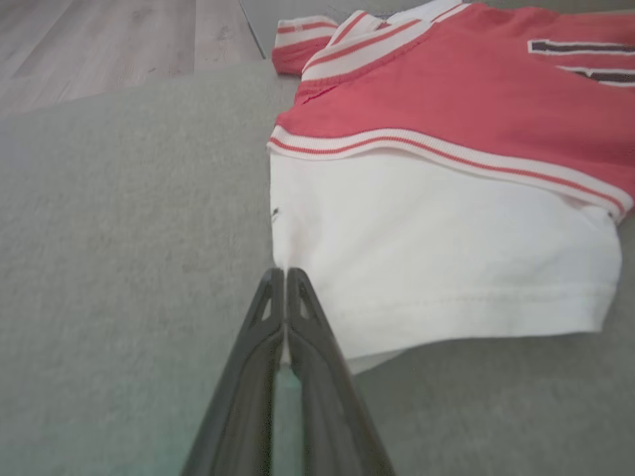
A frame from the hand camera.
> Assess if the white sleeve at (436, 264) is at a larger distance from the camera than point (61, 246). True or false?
false
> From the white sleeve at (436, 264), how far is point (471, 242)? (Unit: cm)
approx. 2 centimeters
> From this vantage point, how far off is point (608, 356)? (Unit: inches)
approx. 4 inches
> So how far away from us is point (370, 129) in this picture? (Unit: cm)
approx. 17 centimeters
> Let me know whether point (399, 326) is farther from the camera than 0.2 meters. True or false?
false
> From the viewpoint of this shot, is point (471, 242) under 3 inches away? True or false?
false
